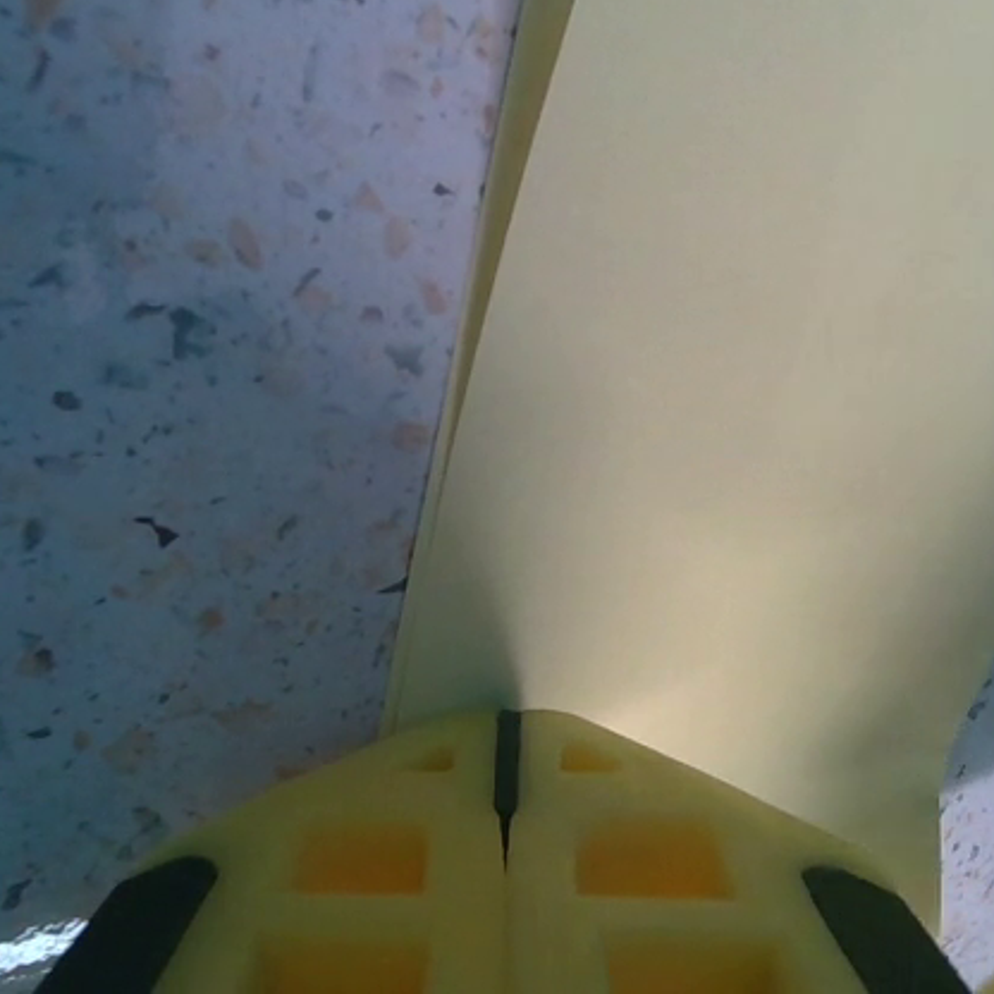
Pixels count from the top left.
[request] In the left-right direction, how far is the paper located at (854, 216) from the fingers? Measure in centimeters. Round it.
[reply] right: 3
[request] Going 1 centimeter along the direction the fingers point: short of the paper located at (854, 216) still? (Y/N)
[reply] Y
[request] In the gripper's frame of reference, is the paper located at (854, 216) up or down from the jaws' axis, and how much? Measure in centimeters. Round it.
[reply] up: 5
